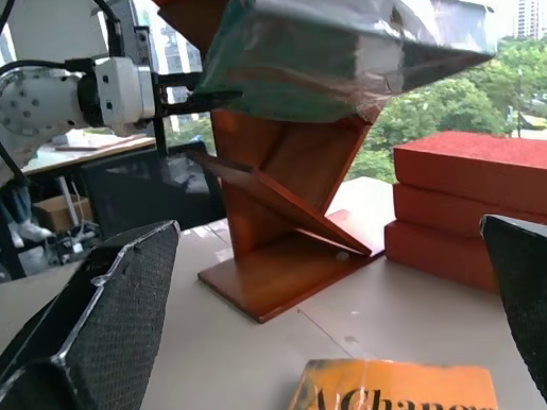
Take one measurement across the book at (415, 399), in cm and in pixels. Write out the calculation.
True size ≈ 14.5 cm
Opposite edges: (293, 399), (495, 399)
Size in the image = 495 - 293 = 202 px
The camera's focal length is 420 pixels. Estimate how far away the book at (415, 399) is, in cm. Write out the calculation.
Distance from the camera = focal length * true size / size in the image = 420 * 14.5 / 202 = 30.1 cm
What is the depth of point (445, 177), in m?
0.495
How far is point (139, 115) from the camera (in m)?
0.331
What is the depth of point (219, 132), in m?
0.539
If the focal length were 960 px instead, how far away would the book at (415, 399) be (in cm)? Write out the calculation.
Distance from the camera = focal length * true size / size in the image = 960 * 14.5 / 202 = 68.9 cm
